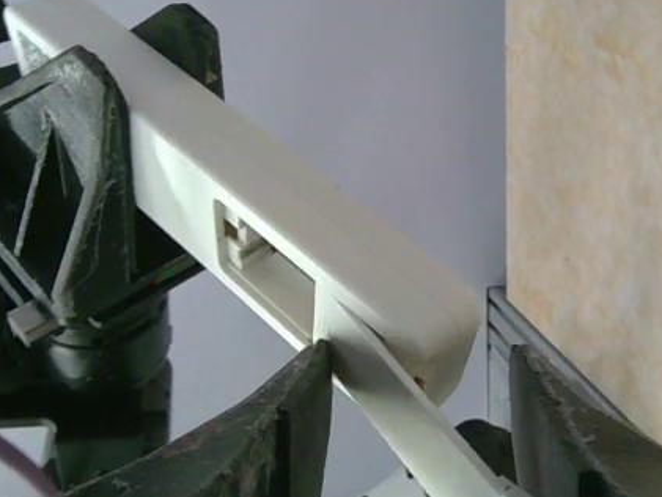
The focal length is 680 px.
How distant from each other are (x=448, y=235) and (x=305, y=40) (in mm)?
254

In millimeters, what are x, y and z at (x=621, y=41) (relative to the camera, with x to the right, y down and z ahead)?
(193, -138, 431)

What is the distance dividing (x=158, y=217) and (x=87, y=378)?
5.85 inches

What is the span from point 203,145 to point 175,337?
619mm

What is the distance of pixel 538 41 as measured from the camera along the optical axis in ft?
1.852

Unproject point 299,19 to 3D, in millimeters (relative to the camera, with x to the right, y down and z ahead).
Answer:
(-28, -220, 672)

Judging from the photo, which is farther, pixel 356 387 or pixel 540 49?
pixel 540 49

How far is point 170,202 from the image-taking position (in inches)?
6.73

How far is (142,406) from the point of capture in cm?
32.5

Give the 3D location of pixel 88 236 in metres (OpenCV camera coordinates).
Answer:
(-0.060, -0.003, 0.184)

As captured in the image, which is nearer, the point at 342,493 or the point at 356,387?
the point at 356,387

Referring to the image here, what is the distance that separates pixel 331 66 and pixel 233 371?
0.342 metres

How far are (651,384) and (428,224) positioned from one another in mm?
347

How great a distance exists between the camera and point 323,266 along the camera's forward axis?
0.444 ft

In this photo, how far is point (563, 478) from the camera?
3.47 inches

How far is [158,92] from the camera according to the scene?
6.57 inches

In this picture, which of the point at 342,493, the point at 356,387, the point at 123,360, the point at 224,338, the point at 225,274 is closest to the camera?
the point at 356,387

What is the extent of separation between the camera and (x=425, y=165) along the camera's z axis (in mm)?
725

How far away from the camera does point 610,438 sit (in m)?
0.087

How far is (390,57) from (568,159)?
23.7 cm

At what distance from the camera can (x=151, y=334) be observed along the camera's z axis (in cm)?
30.2

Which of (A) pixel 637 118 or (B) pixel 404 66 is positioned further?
(B) pixel 404 66

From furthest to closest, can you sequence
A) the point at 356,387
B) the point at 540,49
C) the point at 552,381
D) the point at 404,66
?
the point at 404,66
the point at 540,49
the point at 356,387
the point at 552,381
